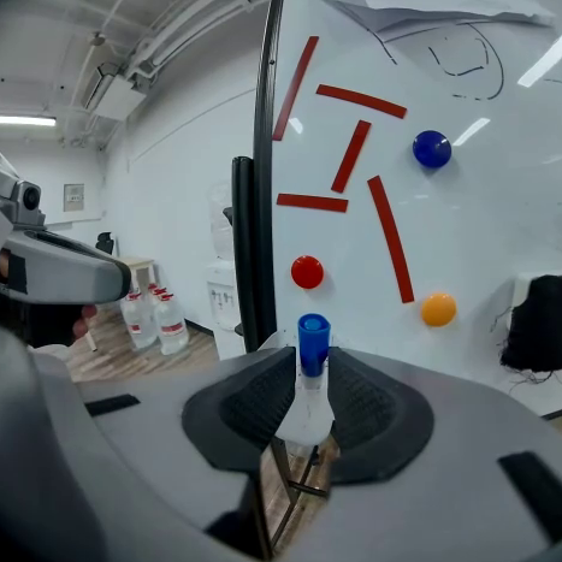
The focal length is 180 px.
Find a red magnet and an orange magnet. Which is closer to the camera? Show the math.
Red magnet: pixel (308, 271), depth: about 15.6 cm
Orange magnet: pixel (438, 307), depth: about 12.6 cm
Comparison: 12.6 < 15.6
Closer to the camera: orange magnet
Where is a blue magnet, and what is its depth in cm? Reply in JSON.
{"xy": [431, 151], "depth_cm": 10.6}
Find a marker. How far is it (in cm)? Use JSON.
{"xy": [314, 343], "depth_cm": 10.2}
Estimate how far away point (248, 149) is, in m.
1.154
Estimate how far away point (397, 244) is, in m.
0.134
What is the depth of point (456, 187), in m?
0.111
